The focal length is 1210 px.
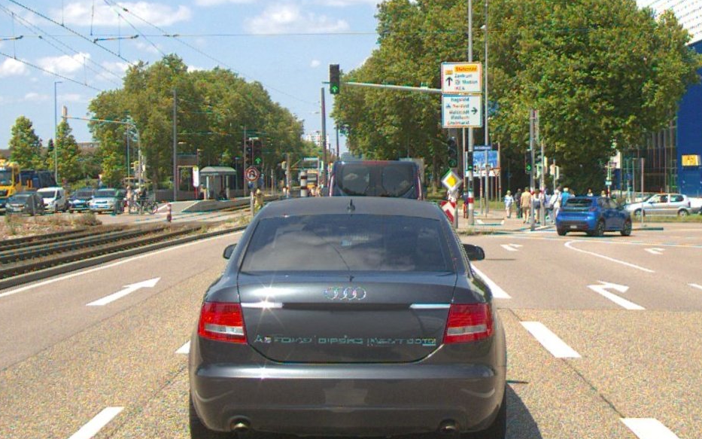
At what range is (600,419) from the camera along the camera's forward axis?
26.5 ft

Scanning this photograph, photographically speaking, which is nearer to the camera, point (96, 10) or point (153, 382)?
point (153, 382)

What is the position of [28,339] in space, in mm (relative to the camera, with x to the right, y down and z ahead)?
(-3232, 1148, 12392)

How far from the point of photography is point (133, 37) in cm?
3335

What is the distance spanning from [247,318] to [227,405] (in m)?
0.44

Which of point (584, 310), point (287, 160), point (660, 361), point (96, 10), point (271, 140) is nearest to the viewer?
point (660, 361)

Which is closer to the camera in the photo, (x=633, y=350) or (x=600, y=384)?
(x=600, y=384)

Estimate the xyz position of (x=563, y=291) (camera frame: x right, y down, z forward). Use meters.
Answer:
(3.20, 1.02, 18.21)

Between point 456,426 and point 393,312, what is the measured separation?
0.64m

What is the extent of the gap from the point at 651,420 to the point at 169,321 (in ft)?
23.8

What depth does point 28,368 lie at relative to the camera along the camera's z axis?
10.5 metres

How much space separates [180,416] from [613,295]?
10.6m

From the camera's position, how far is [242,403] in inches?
246

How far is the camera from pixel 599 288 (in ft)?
61.7

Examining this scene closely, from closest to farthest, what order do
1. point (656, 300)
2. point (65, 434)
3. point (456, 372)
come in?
point (456, 372), point (65, 434), point (656, 300)

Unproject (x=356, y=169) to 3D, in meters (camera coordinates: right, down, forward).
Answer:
(0.11, -0.96, 24.73)

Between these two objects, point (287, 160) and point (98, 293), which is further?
point (287, 160)

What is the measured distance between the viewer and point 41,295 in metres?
17.5

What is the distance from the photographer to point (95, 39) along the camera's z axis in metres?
33.3

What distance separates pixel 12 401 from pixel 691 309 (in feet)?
31.7

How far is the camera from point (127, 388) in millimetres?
9204

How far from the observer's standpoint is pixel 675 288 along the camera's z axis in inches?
736

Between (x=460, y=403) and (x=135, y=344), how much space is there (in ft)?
20.3
